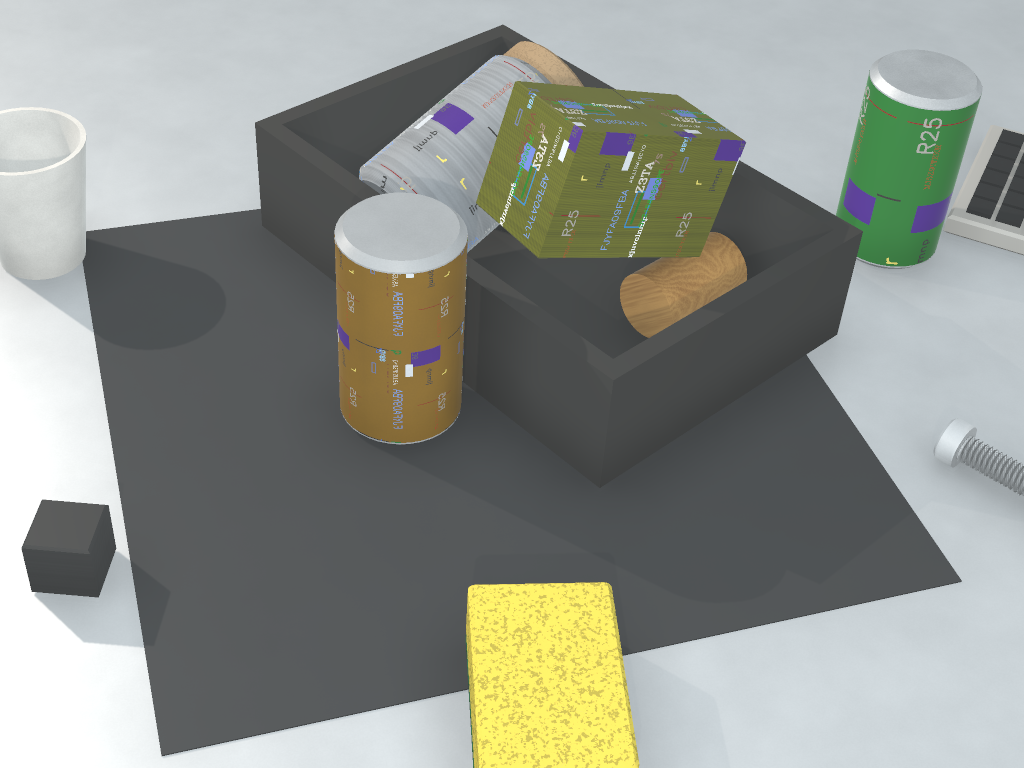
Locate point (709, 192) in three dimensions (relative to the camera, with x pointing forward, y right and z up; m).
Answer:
(0.846, 0.111, 0.107)

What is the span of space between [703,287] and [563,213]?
0.119 metres

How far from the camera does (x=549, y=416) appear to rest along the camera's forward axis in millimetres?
796

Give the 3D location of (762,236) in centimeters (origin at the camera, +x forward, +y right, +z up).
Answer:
(89.1, 14.8, 8.7)

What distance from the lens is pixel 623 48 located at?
1.144 meters

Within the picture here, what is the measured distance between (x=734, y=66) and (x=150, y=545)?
0.609 m

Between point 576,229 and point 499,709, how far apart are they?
10.96 inches

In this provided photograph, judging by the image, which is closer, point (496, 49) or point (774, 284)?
point (774, 284)

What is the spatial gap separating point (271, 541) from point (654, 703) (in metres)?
0.206

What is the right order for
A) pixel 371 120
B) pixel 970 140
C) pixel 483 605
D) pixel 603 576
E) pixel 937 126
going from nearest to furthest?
pixel 483 605 → pixel 603 576 → pixel 937 126 → pixel 371 120 → pixel 970 140

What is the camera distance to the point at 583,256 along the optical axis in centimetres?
81.7

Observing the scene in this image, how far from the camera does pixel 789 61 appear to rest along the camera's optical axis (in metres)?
1.142

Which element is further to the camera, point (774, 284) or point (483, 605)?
point (774, 284)

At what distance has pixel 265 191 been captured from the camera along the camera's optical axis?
36.43 inches

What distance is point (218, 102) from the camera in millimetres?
1056

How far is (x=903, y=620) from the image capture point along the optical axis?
73.3 centimetres

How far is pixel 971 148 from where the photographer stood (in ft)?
3.483
